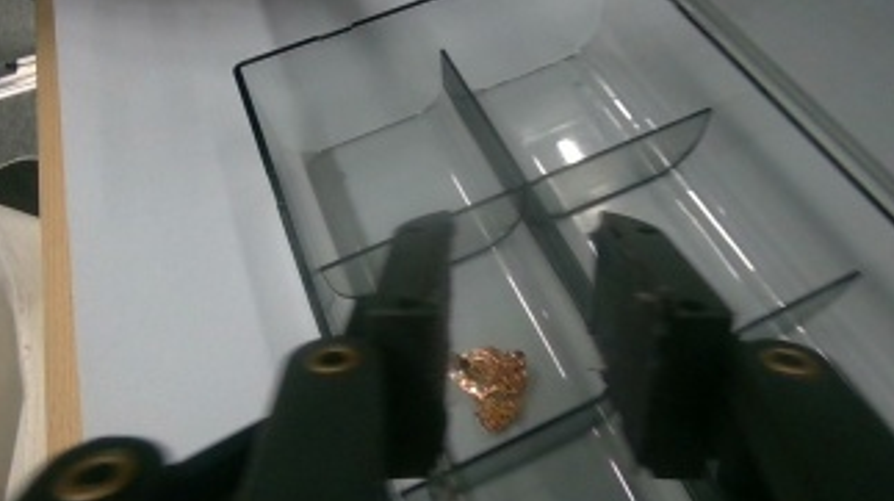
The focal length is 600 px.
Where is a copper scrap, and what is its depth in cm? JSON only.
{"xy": [494, 386], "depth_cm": 15.6}
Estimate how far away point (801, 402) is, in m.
0.062
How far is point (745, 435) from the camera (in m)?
0.064
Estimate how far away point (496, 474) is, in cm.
14.8
